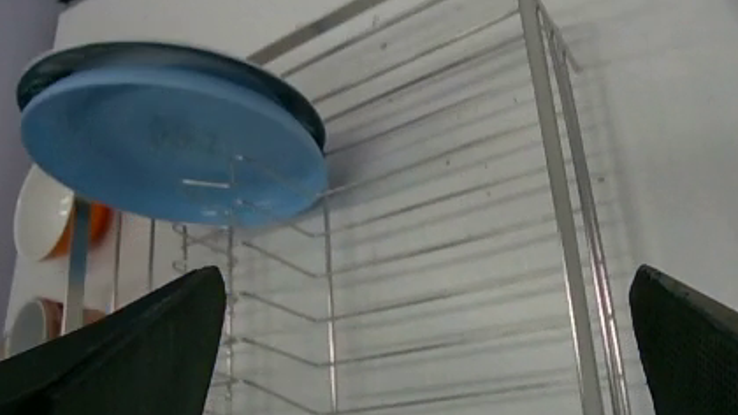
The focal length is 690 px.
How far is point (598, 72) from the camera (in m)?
0.418
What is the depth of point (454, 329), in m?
0.434
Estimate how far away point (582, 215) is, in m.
0.401
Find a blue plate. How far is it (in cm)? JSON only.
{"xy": [155, 143], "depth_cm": 48.2}
